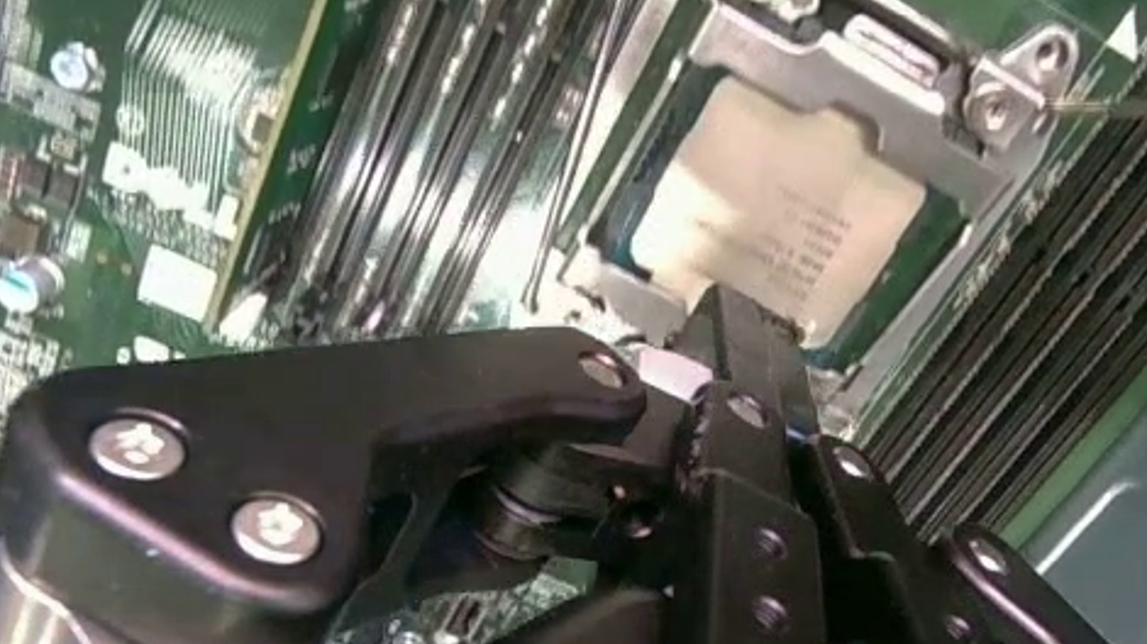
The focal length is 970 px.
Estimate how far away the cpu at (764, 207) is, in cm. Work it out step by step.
Actual size: about 4.4 cm
Opposite edges: (676, 154), (877, 275)
Size in pixels = sqrt((877 - 676)^2 + (275 - 154)^2) = 235 px
Distance from the camera = focal length * actual size / size in pixels = 970 * 4.4 / 235 = 18.2 cm
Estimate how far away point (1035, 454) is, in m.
0.207
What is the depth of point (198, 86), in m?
0.173
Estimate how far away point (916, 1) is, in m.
0.164
